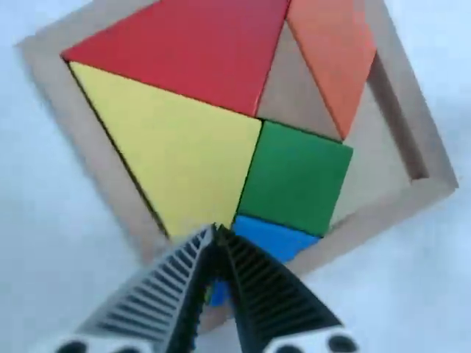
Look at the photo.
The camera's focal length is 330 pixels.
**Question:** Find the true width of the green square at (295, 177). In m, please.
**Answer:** Around 0.033 meters across.

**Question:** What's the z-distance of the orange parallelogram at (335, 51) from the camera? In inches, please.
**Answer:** About 4.5 inches from the camera.

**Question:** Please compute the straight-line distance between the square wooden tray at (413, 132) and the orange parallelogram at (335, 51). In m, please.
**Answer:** The distance is about 0.041 meters.

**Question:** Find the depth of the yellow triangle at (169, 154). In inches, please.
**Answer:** 4.4 inches or so.

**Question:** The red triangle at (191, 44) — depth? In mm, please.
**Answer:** Estimated at 108 millimeters.

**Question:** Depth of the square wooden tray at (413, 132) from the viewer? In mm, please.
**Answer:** Estimated at 120 millimeters.

